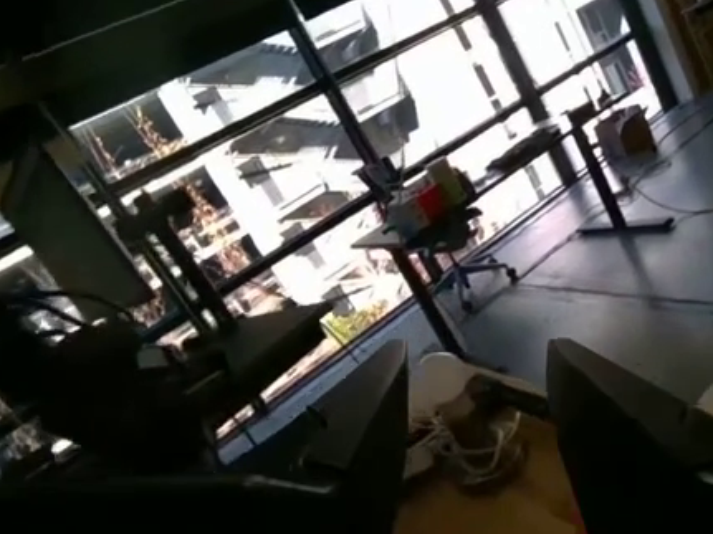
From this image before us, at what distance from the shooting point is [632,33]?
458.0 cm

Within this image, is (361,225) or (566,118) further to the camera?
(361,225)

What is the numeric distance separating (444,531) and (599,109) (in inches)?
106.46

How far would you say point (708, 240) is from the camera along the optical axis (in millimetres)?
2433

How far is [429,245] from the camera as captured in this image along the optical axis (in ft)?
7.944

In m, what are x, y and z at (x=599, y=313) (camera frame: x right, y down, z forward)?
(1.166, 0.223, 2.427)

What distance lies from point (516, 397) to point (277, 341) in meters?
0.521

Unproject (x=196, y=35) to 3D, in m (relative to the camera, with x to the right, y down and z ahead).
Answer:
(-0.962, -1.412, 3.409)

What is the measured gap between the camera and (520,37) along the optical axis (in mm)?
4219

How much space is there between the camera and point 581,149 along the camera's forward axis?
9.432 ft

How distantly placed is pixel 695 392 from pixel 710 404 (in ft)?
5.535

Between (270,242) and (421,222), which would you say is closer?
(421,222)

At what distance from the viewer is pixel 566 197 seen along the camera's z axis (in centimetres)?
419.3

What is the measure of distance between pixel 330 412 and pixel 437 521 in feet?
1.861

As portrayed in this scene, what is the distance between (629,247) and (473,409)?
8.875 ft

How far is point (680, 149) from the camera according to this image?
3729 mm

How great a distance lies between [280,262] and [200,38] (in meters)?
1.456

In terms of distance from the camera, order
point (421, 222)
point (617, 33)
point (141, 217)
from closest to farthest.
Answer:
point (141, 217)
point (421, 222)
point (617, 33)

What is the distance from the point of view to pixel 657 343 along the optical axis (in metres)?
1.981

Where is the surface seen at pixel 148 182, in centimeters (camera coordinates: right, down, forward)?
(-121.9, -50.2, 337.6)

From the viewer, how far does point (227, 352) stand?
117.7cm

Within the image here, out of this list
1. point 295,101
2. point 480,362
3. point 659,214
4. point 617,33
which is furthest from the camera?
point 617,33

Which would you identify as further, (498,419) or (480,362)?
(480,362)
